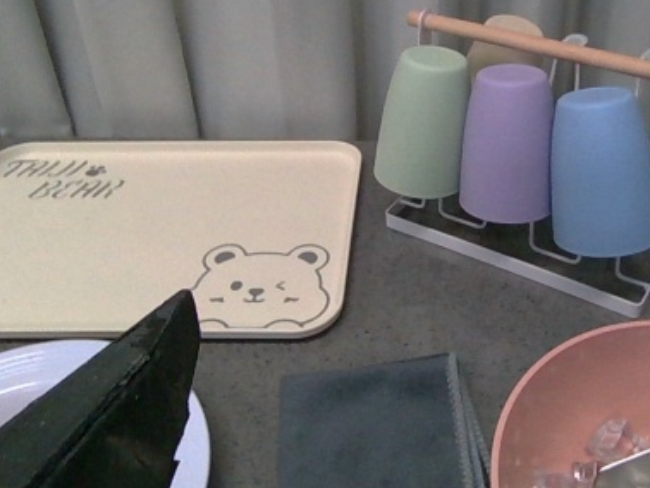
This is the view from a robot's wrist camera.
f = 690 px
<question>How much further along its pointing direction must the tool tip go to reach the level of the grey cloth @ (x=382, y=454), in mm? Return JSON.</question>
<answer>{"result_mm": 185}</answer>
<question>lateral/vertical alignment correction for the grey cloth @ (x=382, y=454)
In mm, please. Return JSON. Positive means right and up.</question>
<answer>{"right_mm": -26, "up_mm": -287}</answer>
